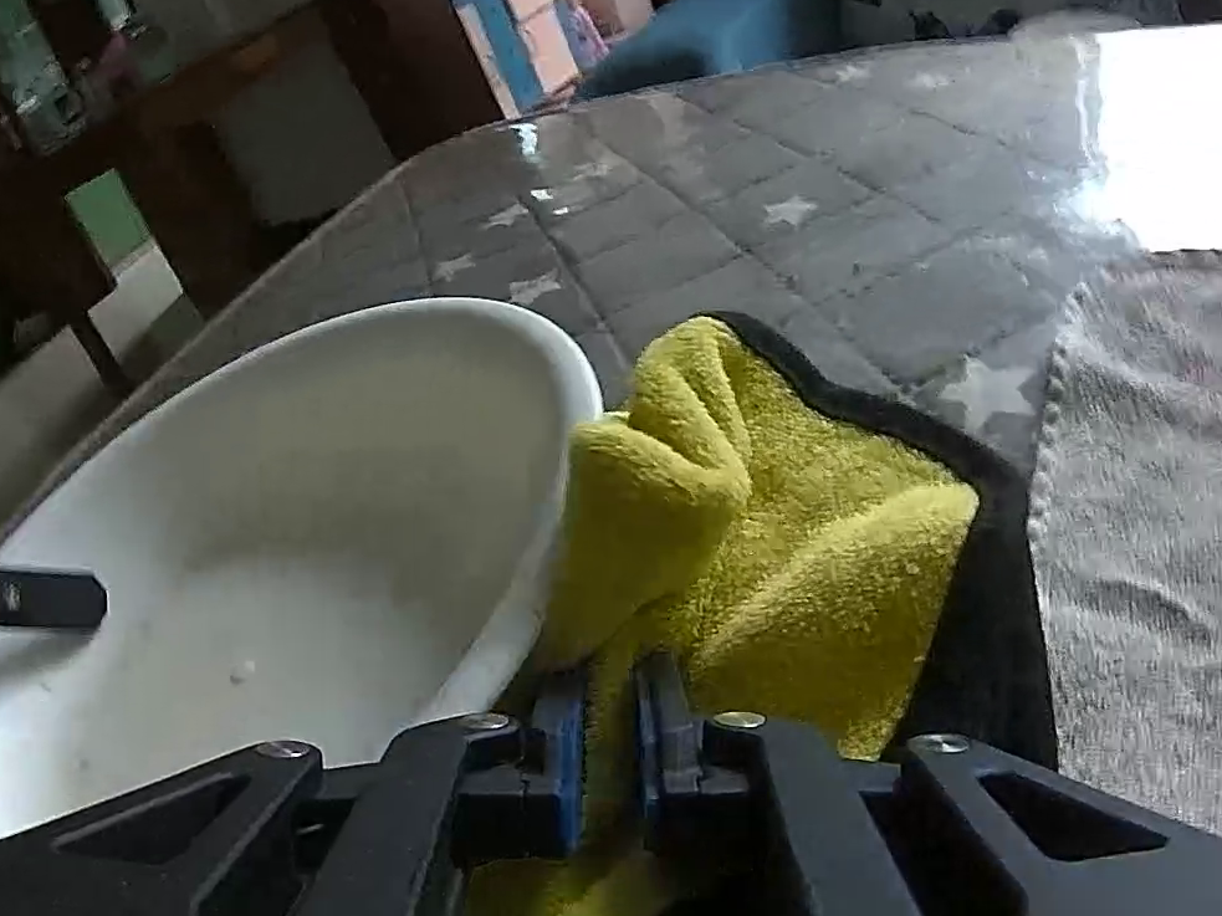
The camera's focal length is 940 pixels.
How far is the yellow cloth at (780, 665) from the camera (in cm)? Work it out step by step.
Real size ≈ 5.4 cm
Endpoints: (548, 613), (907, 694)
Apparent size = √((907 - 548)² + (694 - 613)²) = 368 px
Depth = focal length × real size / apparent size = 940 × 5.4 / 368 = 13.8 cm
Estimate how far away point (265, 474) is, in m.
0.280
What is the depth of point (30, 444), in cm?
266.9
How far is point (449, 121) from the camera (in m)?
2.304
